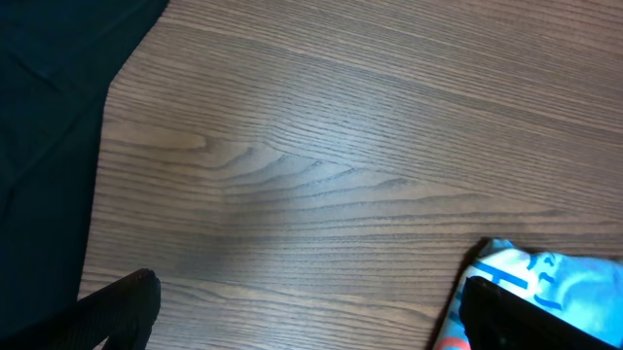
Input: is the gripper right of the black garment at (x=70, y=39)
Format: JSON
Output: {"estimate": true}
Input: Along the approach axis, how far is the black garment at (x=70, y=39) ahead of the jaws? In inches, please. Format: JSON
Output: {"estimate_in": 7.4}
